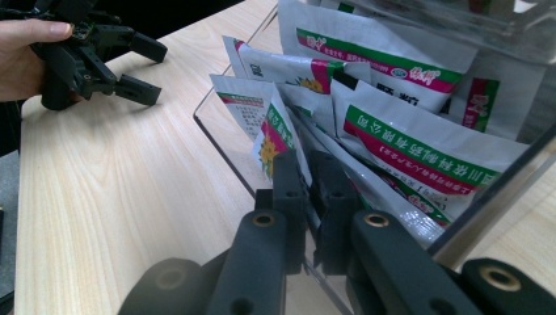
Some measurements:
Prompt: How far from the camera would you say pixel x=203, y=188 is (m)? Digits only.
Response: 0.222

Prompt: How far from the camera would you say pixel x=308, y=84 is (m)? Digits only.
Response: 0.116

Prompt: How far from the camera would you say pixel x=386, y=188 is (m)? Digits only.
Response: 0.110

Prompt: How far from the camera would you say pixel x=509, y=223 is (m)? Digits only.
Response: 0.162

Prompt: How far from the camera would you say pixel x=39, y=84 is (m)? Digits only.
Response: 0.318

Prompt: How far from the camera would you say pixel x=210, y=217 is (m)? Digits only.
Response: 0.204

